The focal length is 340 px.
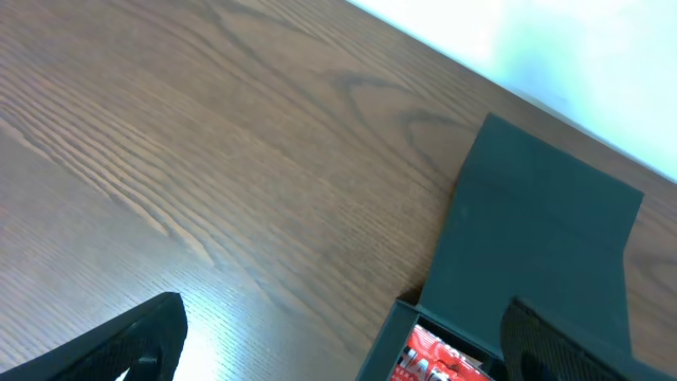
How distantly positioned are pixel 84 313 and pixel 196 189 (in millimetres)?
168

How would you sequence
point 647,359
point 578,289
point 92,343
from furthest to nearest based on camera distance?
1. point 647,359
2. point 578,289
3. point 92,343

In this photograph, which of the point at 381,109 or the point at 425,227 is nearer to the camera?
the point at 425,227

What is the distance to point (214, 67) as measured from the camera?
41.0cm

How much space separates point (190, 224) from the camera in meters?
0.373

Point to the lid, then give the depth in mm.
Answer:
(540, 233), 367 mm

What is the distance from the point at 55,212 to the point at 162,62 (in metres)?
0.205

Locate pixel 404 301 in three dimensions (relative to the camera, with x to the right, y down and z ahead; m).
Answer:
(0.067, 0.117, 0.365)

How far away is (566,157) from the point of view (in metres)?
0.401

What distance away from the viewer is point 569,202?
1.278 feet

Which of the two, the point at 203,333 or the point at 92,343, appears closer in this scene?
the point at 92,343

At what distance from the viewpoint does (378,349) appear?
338 millimetres

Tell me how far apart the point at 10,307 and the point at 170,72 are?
0.300 meters

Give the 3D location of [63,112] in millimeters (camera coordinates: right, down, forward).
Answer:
(-321, -91, 393)

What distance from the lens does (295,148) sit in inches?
15.50

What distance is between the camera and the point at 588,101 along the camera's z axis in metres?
0.382

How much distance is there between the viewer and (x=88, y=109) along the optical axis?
1.295ft

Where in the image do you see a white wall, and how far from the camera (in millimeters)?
(550, 42), 349 millimeters

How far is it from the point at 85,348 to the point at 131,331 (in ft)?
0.035
